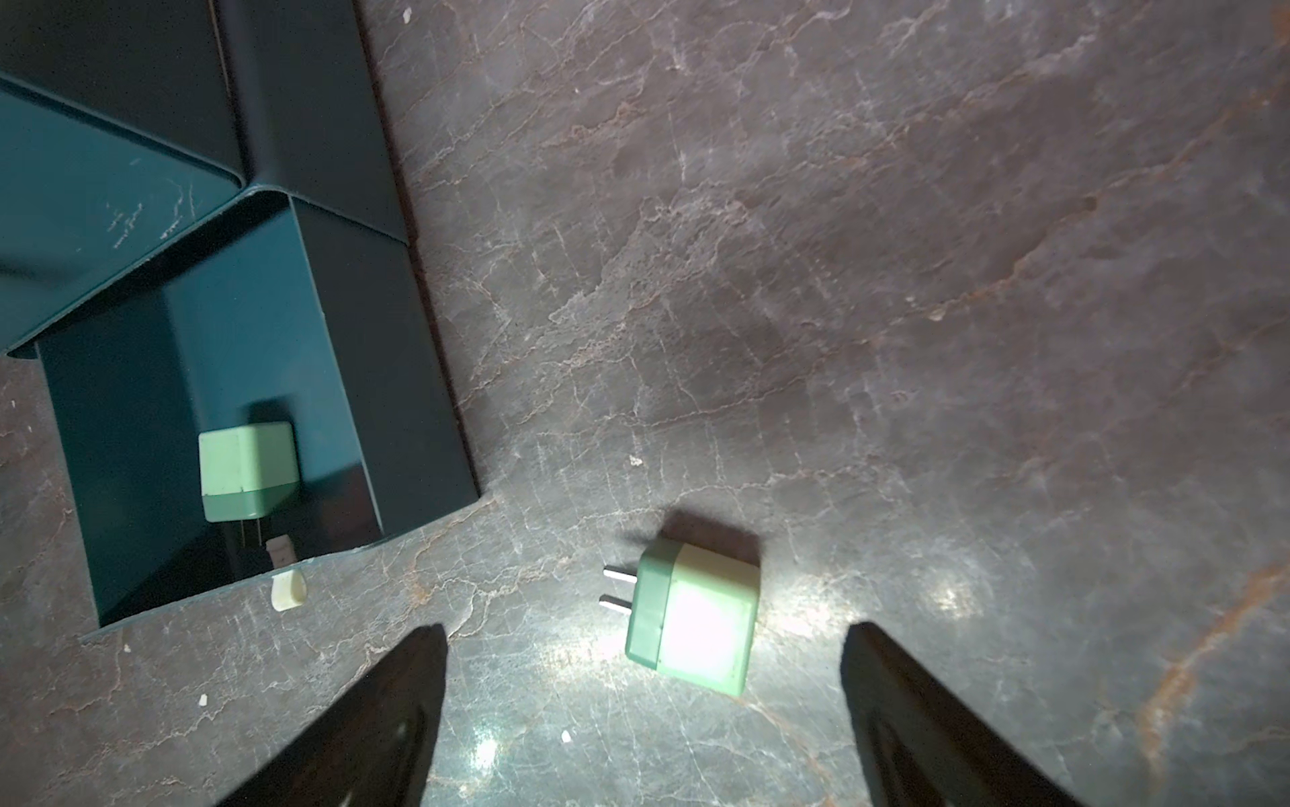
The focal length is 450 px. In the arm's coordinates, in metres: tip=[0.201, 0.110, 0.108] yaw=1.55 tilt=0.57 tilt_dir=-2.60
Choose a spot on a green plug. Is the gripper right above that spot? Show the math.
Green plug: at (696, 595)
Going straight down, the gripper lands at: (716, 530)
Error right in the image ≈ -0.003 m
Error up in the image ≈ -0.016 m
Image right, in the arm's axes = (cos(yaw), sin(yaw)) = (cos(1.55), sin(1.55)) = (0.021, 1.000)
Image up, in the arm's axes = (-sin(yaw), cos(yaw)) = (-1.000, 0.021)
Move = error right × image right + error up × image up = -0.003 × (0.021, 1.000) + (-0.016) × (-1.000, 0.021) = (0.016, -0.003) m
Goal = tip + move = (0.201, 0.110) + (0.016, -0.003) = (0.217, 0.107) m
Length of the move = √(0.016² + (-0.003)²) = 0.016 m
Lined up (within 0.02 m)? 0.016 < 0.02, so yes
